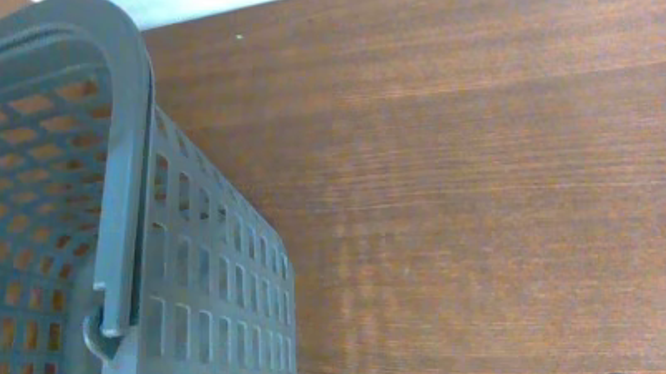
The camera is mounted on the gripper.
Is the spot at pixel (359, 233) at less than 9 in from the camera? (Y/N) N.
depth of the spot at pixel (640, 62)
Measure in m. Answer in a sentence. Measured from the camera, the spot at pixel (640, 62) is 0.451 m away.
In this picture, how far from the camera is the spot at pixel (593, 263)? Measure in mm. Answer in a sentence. The camera is separated from the spot at pixel (593, 263) by 408 mm.
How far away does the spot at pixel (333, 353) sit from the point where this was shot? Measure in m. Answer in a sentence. From the lens, the spot at pixel (333, 353) is about 0.454 m away.
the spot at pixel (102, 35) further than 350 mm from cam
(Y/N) N.
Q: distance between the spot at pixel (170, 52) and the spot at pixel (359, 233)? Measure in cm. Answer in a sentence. A string stretched from the spot at pixel (170, 52) to the spot at pixel (359, 233) would measure 34.0 cm.
